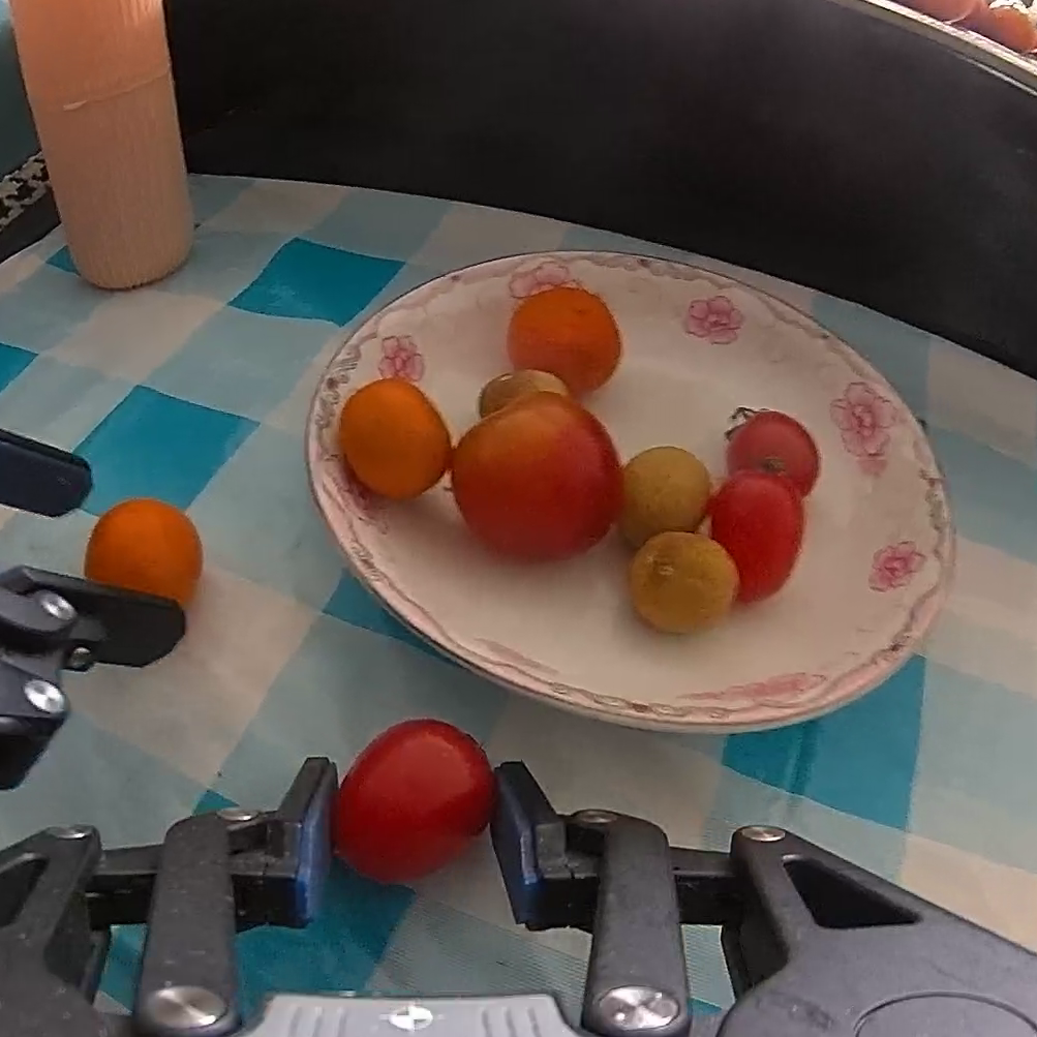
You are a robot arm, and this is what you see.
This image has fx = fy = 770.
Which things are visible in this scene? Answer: In view are a floral plate, assorted round fruits and tomatoes, a checked tablecloth, a peach-coloured cylinder and dark gripper parts.
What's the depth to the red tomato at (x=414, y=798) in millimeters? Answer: 135mm
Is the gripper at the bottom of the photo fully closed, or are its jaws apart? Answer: Its jaws are partly open, with a red object between them.
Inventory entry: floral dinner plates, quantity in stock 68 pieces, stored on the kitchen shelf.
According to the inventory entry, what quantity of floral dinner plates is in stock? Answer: 68 pieces
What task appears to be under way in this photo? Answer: Apparently, gathering produce onto a plate.
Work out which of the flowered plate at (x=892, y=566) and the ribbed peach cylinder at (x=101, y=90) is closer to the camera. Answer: the flowered plate
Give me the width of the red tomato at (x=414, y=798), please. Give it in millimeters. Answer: 33mm
